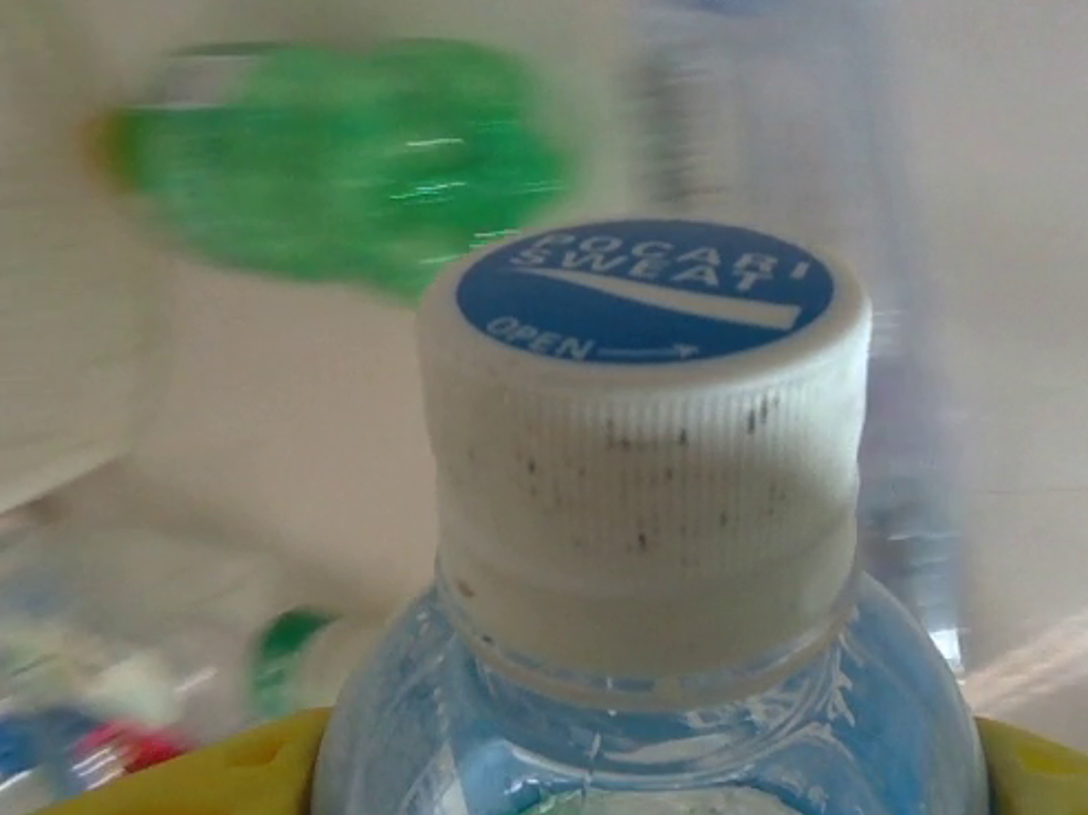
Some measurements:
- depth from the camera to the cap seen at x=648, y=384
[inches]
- Around 2.4 in.
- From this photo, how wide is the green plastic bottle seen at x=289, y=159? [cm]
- Roughly 5.0 cm.
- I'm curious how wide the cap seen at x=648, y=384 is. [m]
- It measures about 0.036 m.
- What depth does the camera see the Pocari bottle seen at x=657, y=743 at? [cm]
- It's 7.2 cm away.
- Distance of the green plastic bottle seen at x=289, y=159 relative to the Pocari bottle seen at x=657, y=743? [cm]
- Roughly 17.3 cm in a straight line.
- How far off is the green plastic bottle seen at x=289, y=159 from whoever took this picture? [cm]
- The depth is 19.5 cm.
